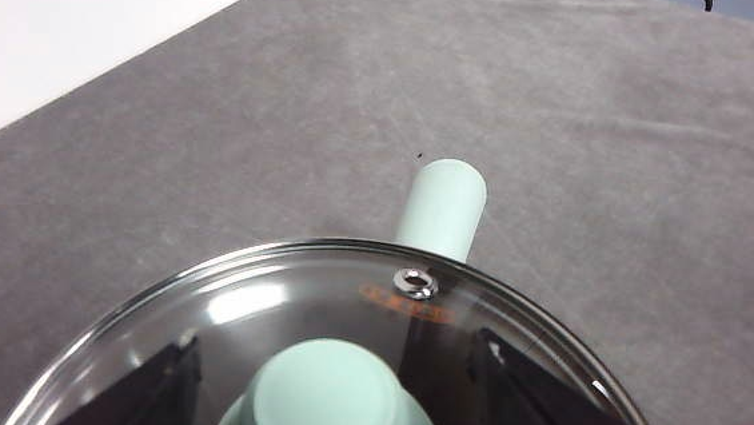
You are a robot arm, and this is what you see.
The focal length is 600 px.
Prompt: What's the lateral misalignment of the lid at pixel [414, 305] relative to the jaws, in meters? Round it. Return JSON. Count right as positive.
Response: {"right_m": 0.02}

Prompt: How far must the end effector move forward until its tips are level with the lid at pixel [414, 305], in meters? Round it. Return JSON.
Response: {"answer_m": 0.06}

